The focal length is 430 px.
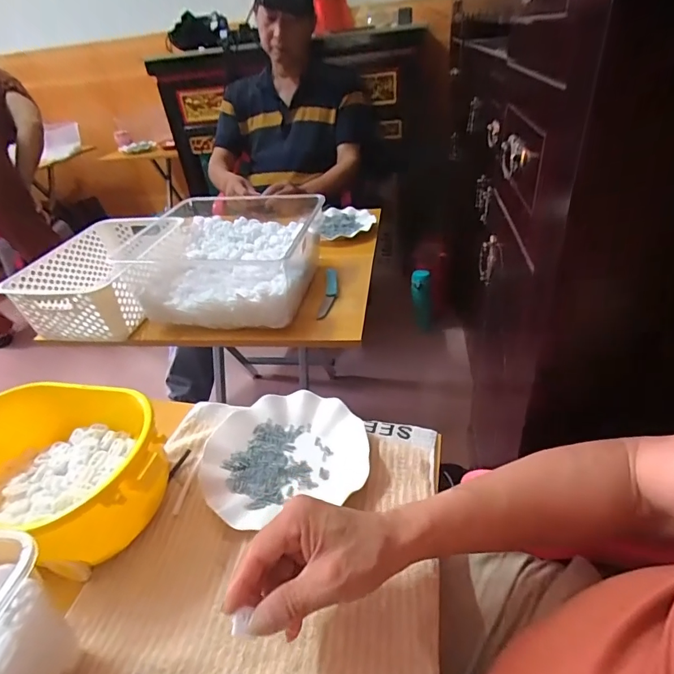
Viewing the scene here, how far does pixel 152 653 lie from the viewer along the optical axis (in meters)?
0.348

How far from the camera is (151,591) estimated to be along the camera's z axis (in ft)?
1.283

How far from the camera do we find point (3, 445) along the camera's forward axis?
49.2 centimetres

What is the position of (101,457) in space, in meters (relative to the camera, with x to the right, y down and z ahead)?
(-0.254, 0.130, 0.461)

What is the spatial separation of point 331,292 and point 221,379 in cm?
44.7

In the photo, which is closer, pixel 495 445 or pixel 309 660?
pixel 309 660

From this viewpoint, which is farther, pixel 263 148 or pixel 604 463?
pixel 263 148

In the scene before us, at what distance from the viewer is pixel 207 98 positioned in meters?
1.515

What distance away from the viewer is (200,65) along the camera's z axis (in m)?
1.421

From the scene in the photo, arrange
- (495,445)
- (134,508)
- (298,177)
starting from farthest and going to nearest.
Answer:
(495,445) > (298,177) > (134,508)

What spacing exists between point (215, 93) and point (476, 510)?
1.611 meters

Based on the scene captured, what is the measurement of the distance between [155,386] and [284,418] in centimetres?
183.5

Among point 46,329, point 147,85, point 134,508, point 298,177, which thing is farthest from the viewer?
point 147,85

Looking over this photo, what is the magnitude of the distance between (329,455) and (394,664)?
0.205 meters

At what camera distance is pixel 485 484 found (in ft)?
1.234

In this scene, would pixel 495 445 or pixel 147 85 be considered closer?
pixel 495 445

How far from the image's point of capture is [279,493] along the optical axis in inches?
17.80

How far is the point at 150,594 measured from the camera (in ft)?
1.276

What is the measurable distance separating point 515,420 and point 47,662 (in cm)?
137.2

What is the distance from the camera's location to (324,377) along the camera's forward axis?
136.7cm

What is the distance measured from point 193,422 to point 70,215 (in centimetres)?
247.1

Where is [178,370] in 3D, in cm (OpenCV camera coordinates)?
(-44.2, 9.2, 119.4)

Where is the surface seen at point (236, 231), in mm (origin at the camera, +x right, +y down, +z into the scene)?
(-201, -210, 851)
